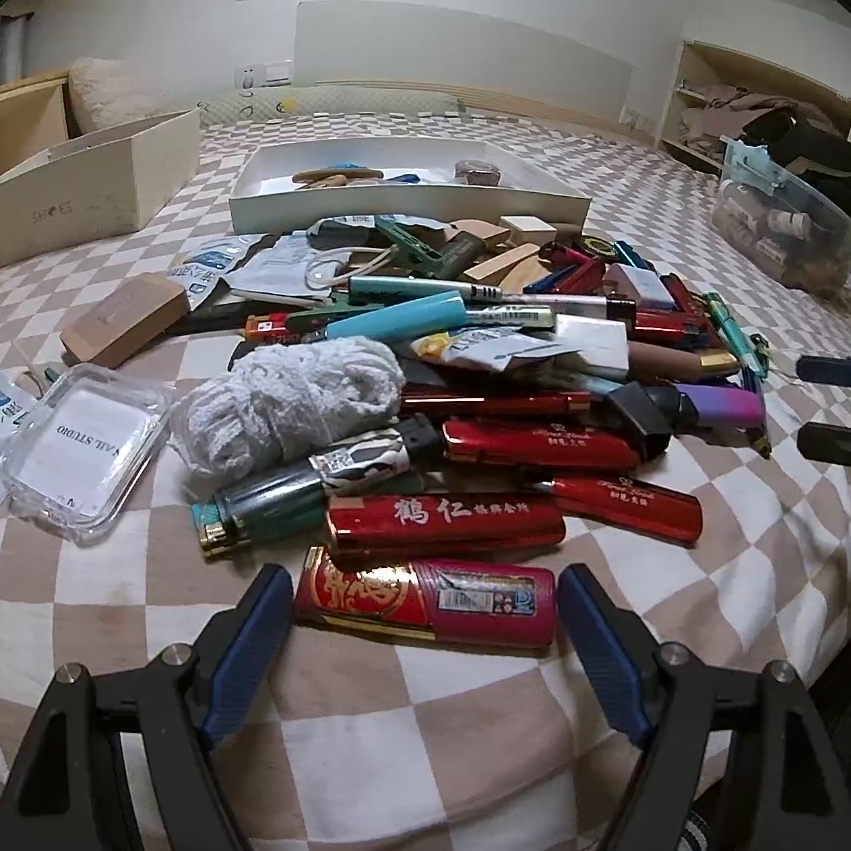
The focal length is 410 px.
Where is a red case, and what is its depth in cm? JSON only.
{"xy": [370, 530], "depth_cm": 11.8}
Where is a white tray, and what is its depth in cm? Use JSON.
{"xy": [265, 202], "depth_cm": 24.5}
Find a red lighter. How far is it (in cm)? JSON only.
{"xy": [501, 442], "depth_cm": 14.7}
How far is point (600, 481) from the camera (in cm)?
15.0
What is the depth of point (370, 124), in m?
0.713
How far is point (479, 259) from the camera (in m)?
0.268
